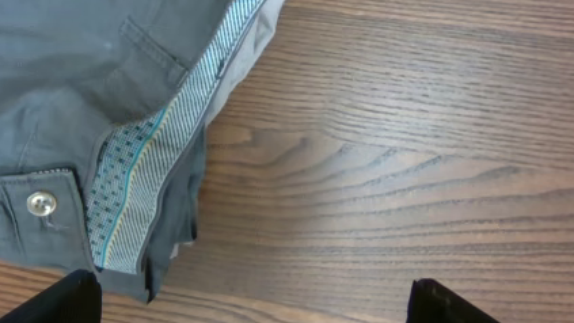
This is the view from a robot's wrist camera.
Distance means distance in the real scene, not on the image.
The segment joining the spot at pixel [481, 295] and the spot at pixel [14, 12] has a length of 0.347 meters.
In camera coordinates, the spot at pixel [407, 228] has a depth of 0.318 meters.
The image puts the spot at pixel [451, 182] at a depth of 0.315 meters.
